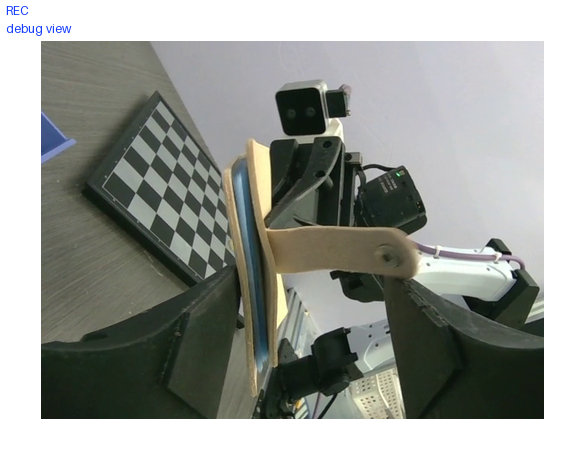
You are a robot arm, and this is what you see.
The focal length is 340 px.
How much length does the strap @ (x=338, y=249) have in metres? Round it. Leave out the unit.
0.06
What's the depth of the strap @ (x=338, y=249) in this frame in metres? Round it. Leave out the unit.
0.12
